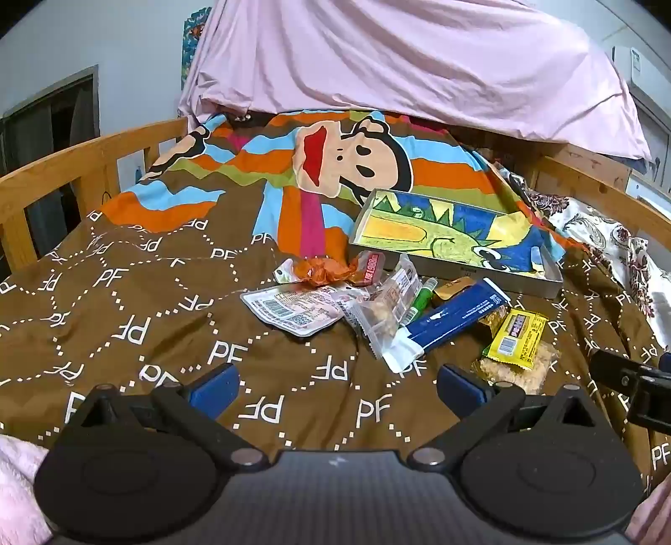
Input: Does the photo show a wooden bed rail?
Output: yes
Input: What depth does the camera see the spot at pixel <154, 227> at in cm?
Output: 40.5cm
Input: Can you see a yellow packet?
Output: yes
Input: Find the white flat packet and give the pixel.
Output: <289, 310>
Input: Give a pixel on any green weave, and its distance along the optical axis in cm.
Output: no green weave in this image
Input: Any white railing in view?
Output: no
